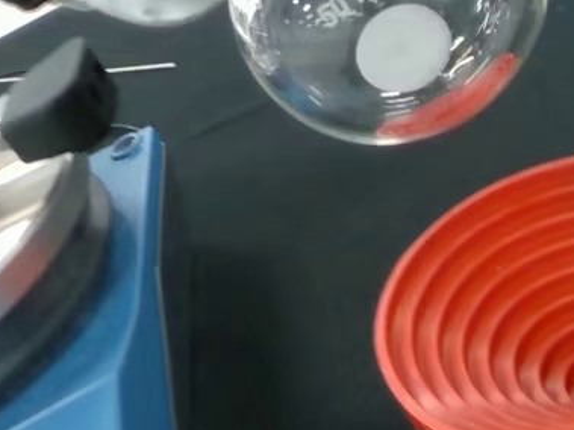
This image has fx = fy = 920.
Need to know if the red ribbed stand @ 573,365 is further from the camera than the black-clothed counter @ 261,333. No.
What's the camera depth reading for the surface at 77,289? 28.6 cm.
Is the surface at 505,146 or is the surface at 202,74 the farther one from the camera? The surface at 202,74.
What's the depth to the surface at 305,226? 37.6 cm.
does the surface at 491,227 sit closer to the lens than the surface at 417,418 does No.
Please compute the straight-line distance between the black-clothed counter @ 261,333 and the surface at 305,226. 5.8 cm.
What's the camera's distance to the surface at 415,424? 21.7 cm.
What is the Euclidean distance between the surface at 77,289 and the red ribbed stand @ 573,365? 14.6 cm.
